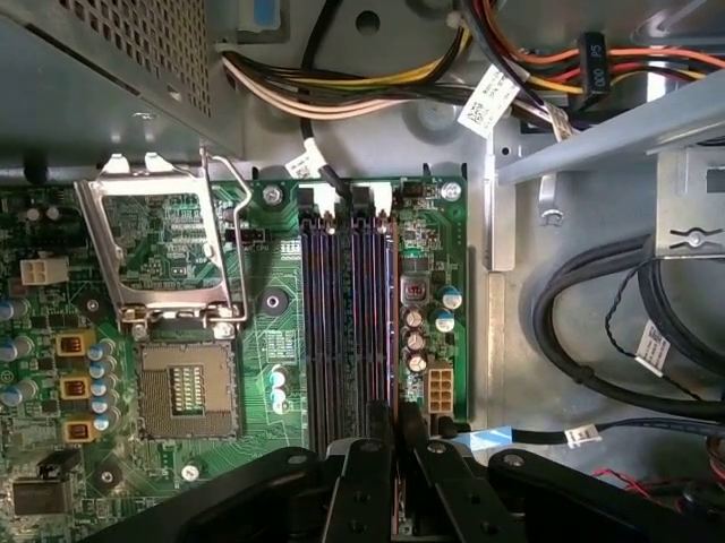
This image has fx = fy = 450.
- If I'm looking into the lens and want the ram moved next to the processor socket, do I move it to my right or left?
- right
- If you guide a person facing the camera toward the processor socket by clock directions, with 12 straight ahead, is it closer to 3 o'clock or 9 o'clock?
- 3 o'clock
